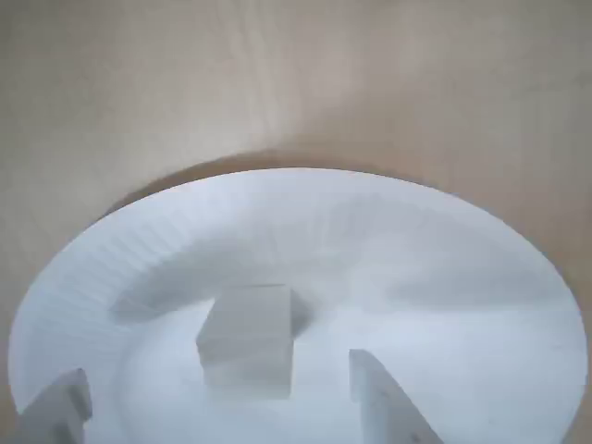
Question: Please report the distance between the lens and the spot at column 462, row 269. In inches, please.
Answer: about 3.5 inches

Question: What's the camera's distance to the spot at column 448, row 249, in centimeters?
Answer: about 8.6 centimeters

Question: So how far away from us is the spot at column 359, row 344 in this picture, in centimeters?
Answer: about 11.2 centimeters

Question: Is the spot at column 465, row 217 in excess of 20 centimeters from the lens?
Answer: nope

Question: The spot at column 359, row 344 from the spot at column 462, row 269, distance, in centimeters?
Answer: about 4.2 centimeters

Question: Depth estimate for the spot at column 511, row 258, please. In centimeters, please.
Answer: about 8.6 centimeters

